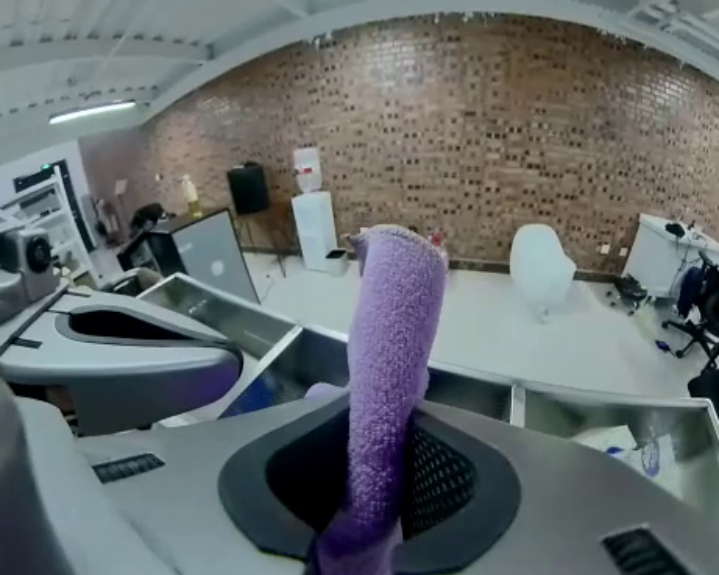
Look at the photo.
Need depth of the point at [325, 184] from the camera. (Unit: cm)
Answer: 294.6 cm.
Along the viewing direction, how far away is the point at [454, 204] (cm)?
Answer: 249.8 cm.
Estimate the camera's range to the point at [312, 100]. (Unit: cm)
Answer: 236.4 cm.
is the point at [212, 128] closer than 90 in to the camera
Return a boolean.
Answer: False
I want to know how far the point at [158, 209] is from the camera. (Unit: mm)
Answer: 2313 mm.
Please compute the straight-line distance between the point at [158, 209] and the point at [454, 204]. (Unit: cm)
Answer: 360.1 cm.
